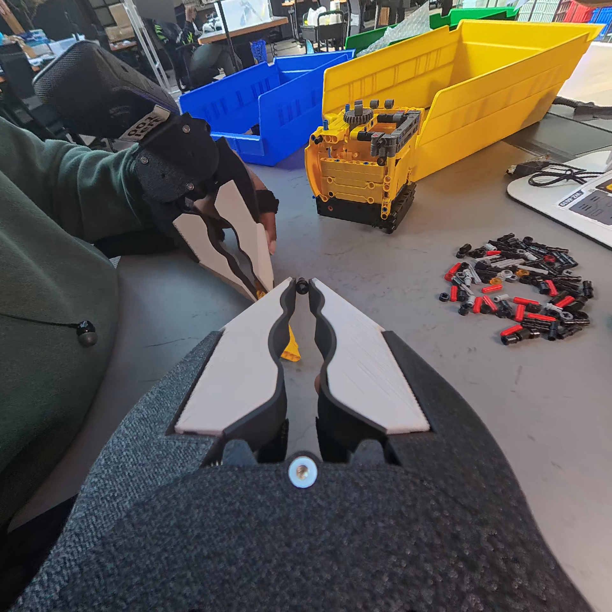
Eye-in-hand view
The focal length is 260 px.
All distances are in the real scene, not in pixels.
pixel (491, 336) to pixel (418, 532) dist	19.6 centimeters
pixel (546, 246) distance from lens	23.6 centimeters
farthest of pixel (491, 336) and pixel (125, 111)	pixel (491, 336)
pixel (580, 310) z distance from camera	19.8 centimeters
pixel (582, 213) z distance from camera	25.5 centimeters
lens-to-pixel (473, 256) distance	24.7 centimeters
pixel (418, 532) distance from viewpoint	4.4 centimeters
